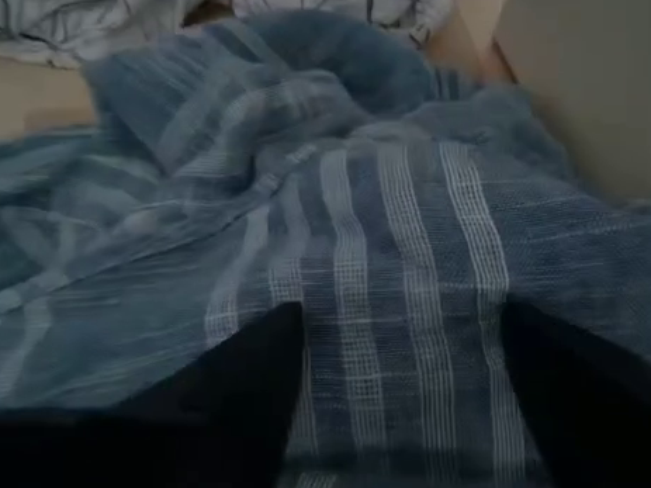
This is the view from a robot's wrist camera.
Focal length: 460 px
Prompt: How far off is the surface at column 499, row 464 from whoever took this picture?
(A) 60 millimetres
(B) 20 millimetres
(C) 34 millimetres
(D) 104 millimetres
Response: D

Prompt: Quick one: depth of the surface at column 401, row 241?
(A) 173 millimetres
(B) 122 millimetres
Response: B

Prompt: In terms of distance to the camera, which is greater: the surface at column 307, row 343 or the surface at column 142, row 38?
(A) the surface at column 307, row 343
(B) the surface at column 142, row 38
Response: B

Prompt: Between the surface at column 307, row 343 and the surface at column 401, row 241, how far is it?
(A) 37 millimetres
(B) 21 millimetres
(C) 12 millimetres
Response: A

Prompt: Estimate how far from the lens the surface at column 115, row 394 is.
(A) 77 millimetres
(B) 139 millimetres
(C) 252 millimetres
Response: B

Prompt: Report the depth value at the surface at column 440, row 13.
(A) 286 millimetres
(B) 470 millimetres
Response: A

